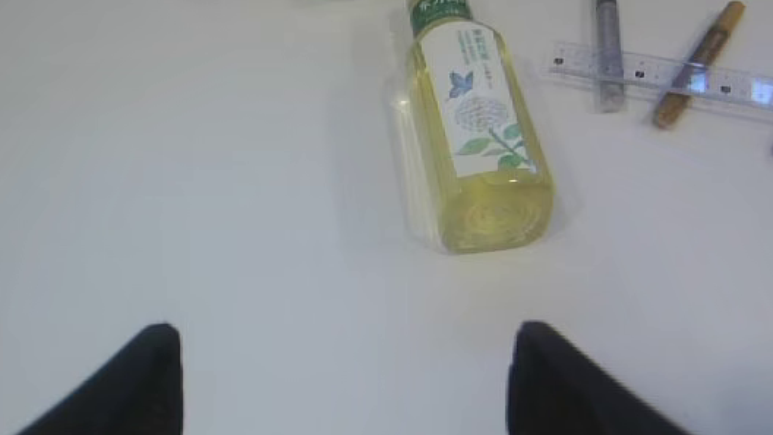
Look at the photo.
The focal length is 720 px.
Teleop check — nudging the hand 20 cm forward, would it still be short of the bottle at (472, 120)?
Yes.
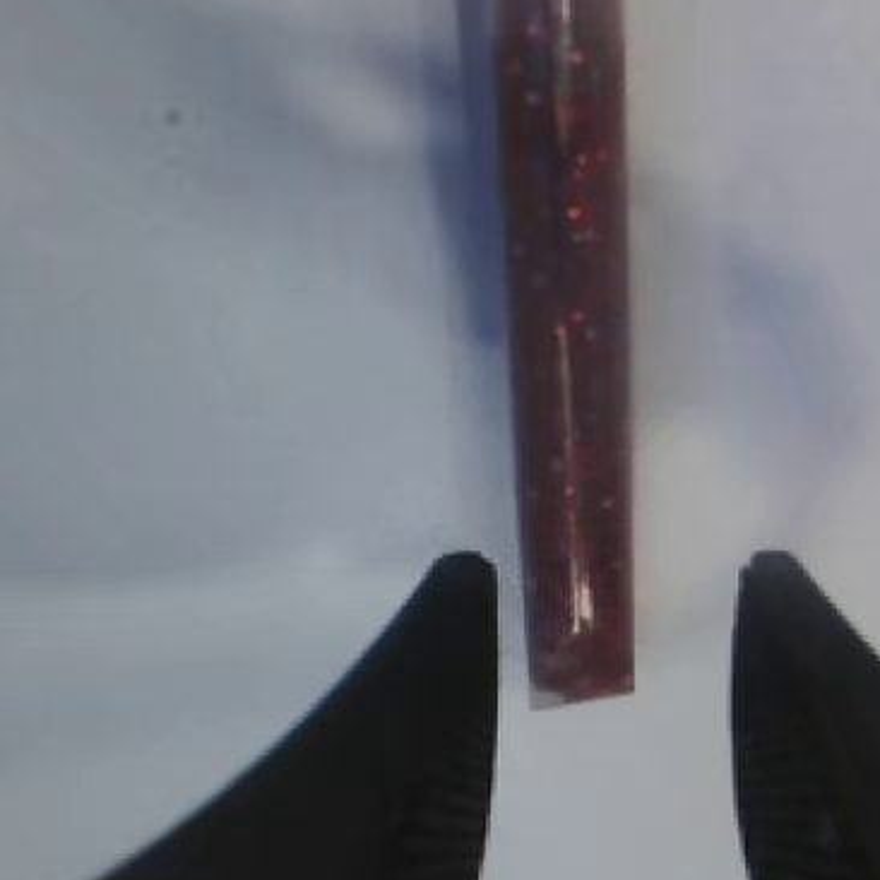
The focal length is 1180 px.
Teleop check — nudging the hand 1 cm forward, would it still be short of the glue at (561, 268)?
Yes.
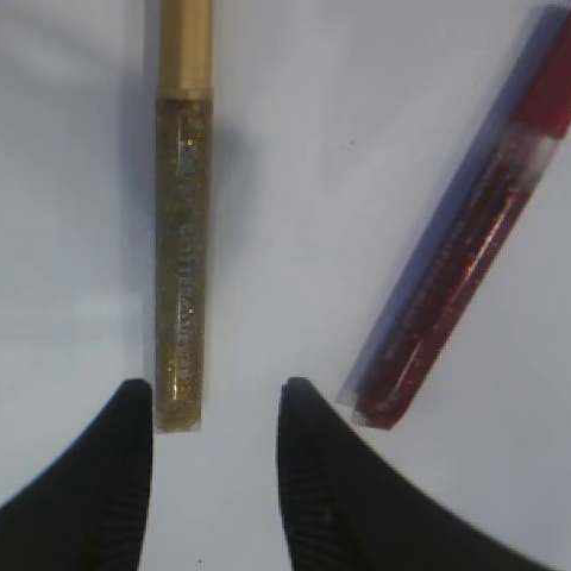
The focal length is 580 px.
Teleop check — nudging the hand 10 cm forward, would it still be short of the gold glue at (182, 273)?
No.
